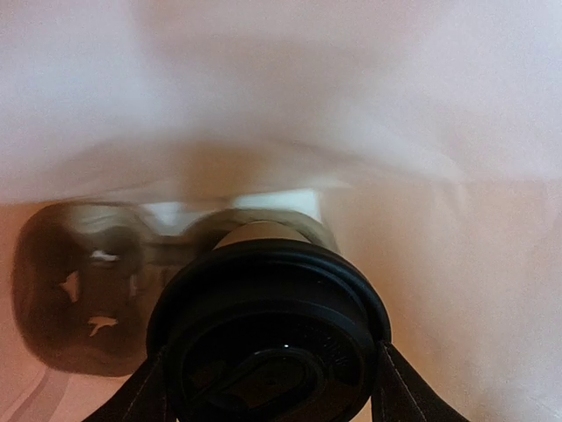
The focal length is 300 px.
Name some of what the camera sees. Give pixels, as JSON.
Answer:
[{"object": "pulp tray", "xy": [80, 291]}]

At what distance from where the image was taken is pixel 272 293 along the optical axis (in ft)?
0.27

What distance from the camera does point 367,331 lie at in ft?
0.28

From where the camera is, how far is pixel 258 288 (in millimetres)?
84

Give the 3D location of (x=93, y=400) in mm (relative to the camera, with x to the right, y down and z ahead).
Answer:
(-141, 147, 174)

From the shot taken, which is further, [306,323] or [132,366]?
[132,366]

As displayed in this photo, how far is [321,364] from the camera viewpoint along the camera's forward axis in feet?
0.28

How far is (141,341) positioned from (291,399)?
0.441 feet

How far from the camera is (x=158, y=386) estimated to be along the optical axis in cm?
7.7

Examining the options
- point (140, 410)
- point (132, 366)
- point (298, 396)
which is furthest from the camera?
point (132, 366)

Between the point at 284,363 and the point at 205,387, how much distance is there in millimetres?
27

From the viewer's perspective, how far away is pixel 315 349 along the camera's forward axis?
83 millimetres

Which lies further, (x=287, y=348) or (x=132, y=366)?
(x=132, y=366)

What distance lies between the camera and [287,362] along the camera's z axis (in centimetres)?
8.3

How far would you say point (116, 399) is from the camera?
62mm

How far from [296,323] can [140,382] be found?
0.05 metres

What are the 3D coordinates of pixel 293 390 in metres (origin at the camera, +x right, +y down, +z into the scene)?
(0.006, 0.058, 0.086)

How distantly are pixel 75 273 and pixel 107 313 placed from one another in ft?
0.12
